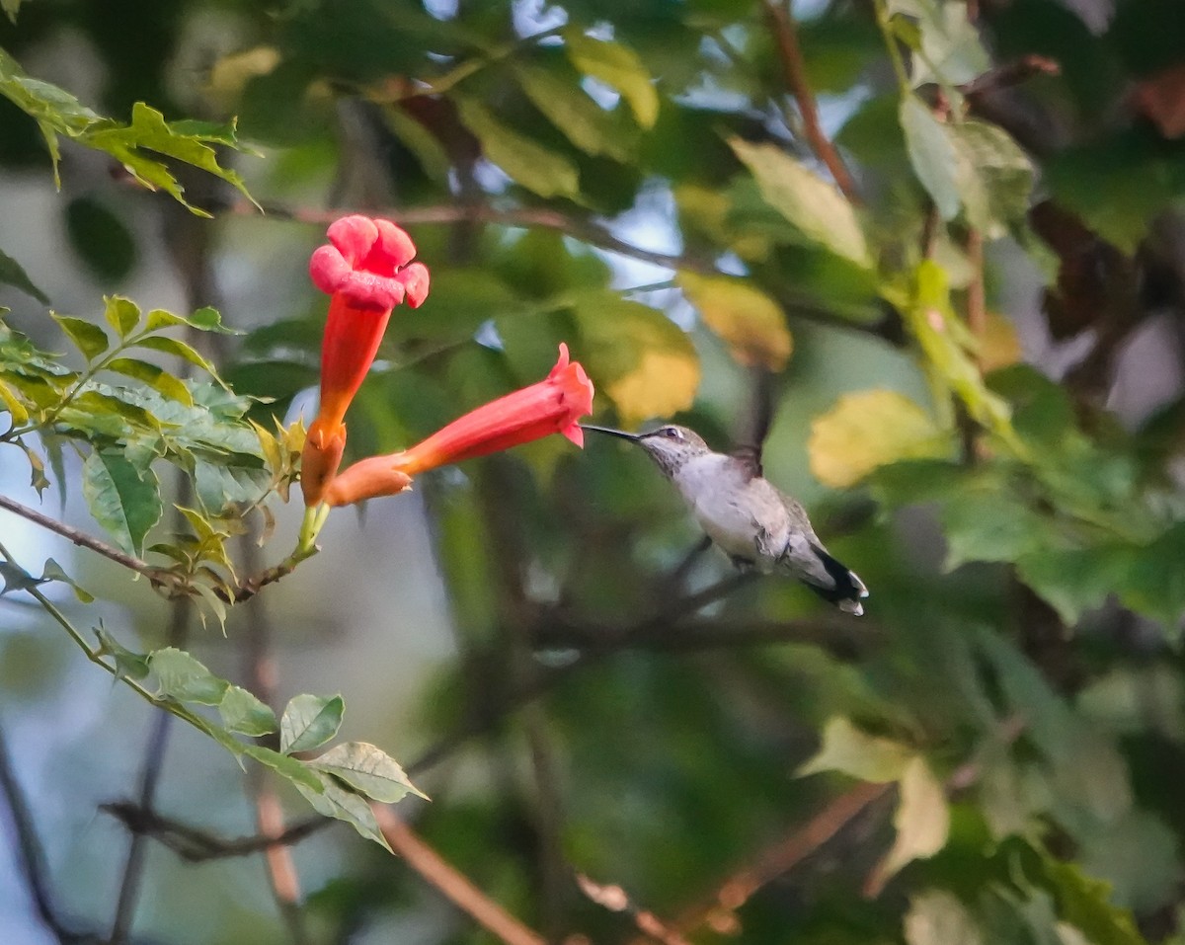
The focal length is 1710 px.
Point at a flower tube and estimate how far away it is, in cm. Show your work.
Location: (354, 327)
Opposite edges: (308, 505), (381, 220)
Size in the image = sqrt((381 - 308)**2 + (505 - 220)**2) = 294 px
Physical size ~ 6.4 cm
Depth = focal length * physical size / size in the image = 1710 * 6.4 / 294 = 37.2 cm
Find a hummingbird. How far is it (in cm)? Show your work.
Location: (747, 511)
Opposite edges: (581, 424), (863, 606)
Size in the image = sqrt((863 - 581)**2 + (606 - 424)**2) = 336 px
Physical size ~ 8.7 cm
Depth = focal length * physical size / size in the image = 1710 * 8.7 / 336 = 44.3 cm
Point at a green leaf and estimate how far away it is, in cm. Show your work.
Location: (167, 144)
Opposite edges: (88, 131), (242, 179)
Size in the image = sqrt((242 - 88)**2 + (179 - 131)**2) = 161 px
Physical size ~ 3.4 cm
Depth = focal length * physical size / size in the image = 1710 * 3.4 / 161 = 36.1 cm
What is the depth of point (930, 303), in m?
0.55
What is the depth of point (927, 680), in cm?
65.4
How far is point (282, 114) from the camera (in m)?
0.59
